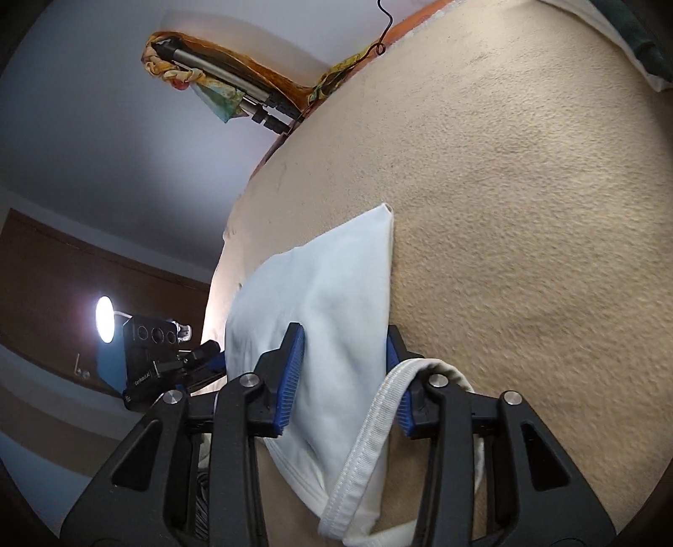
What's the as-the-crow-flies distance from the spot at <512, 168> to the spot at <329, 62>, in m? About 0.398 metres
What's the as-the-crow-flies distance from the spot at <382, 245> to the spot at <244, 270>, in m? About 0.252 metres
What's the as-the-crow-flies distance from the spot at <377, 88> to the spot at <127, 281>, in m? About 1.732 metres
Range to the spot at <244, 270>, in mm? About 327 millimetres
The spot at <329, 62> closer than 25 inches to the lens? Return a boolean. True
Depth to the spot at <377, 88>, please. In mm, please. About 197 millimetres
